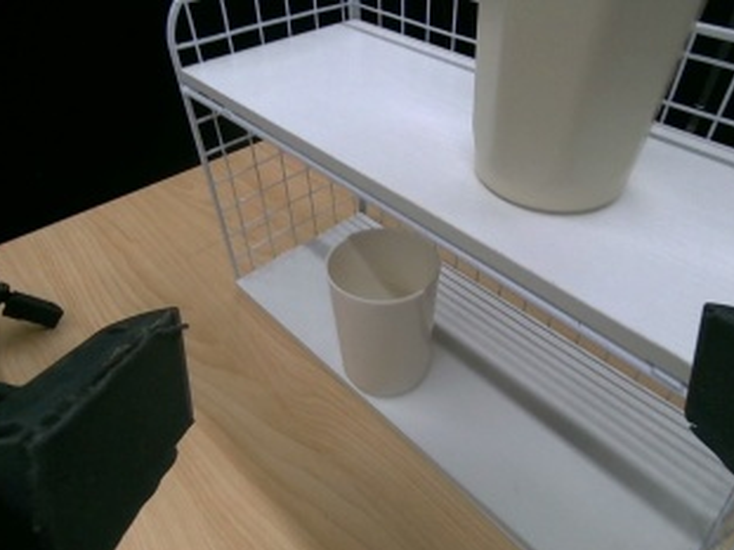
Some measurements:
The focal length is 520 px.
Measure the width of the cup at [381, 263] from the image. 62 mm
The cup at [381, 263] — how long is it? 115 mm
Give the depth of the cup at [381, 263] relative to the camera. 357 mm
